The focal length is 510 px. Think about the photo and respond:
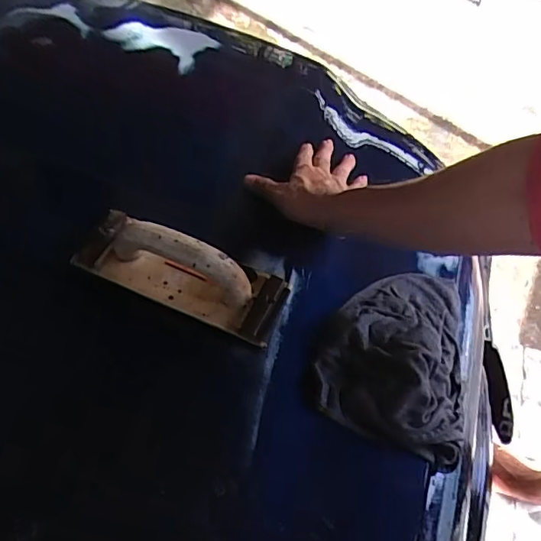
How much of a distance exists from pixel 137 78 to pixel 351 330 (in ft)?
2.204

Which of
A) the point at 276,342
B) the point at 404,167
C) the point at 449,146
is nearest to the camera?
the point at 276,342

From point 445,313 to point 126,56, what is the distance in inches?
27.31

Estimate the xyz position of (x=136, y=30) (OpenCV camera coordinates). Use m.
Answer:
(-0.241, -0.431, 0.911)

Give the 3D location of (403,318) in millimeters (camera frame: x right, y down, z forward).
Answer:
(141, 50, 535)

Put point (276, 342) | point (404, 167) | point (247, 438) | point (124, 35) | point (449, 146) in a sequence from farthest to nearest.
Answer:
point (449, 146)
point (404, 167)
point (124, 35)
point (276, 342)
point (247, 438)

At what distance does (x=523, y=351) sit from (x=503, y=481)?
367 mm

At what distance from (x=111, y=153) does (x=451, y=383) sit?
92.8 cm

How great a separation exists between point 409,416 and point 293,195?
0.857 feet

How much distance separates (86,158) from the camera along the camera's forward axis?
3.993 ft

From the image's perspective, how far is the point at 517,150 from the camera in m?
0.377

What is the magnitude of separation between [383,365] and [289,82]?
29.31 inches

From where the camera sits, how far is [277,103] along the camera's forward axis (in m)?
1.172

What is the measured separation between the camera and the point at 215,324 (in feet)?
1.704

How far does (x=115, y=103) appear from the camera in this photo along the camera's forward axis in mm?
1031

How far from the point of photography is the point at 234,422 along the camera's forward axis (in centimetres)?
48.2

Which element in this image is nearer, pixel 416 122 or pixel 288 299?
pixel 288 299

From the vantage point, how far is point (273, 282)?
54.8cm

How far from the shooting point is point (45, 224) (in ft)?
4.572

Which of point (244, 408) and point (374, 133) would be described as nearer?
point (244, 408)

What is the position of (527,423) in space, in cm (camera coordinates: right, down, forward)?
(64.4, 38.4, 126.7)

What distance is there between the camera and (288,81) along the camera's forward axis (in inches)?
41.75
